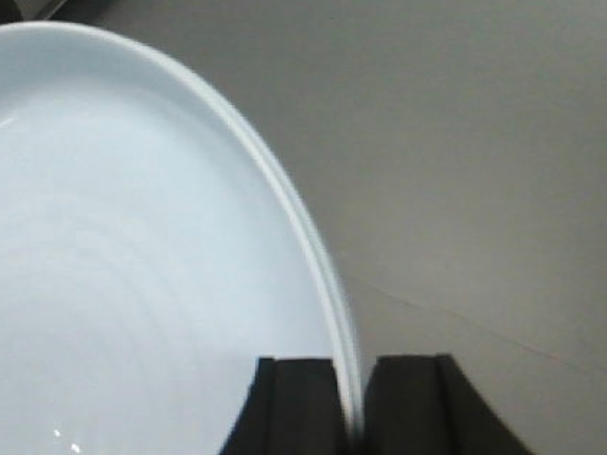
Tell me the distance from the viewpoint to the plate at pixel column 78, row 324.
162 mm
Which sits closer to the camera, the spot at pixel column 117, row 238 or the spot at pixel column 417, row 94, in this frame?
the spot at pixel column 117, row 238
Judging from the image, how far is the plate at pixel column 78, row 324 from the spot at pixel column 417, row 94?
1405 mm
